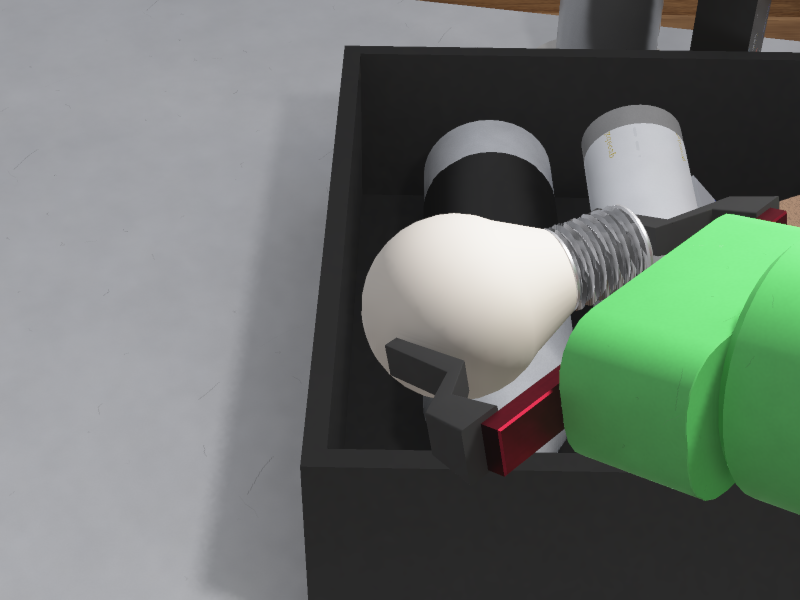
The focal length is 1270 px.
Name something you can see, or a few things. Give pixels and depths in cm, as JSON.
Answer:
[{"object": "bulb", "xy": [496, 286], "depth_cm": 32.9}]

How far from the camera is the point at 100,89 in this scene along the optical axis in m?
1.072

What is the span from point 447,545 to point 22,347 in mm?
349

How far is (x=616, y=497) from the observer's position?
58.3cm

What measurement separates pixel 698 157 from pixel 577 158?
8.8cm

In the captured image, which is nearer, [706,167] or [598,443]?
[598,443]

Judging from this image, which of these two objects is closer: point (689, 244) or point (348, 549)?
point (689, 244)

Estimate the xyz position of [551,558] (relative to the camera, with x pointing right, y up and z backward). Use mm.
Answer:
(73, -124, -611)

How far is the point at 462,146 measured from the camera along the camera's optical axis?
839 mm

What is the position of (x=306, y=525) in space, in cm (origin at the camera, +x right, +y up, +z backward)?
(-4.4, -10.6, -59.9)

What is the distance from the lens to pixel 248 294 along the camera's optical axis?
86.0 centimetres

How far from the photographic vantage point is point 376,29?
116.0 centimetres

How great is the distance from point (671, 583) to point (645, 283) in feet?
1.164

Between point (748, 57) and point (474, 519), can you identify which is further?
point (748, 57)

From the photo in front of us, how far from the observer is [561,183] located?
94.0 centimetres

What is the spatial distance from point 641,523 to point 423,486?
0.344 ft

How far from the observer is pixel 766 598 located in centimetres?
62.7

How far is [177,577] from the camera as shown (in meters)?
0.674
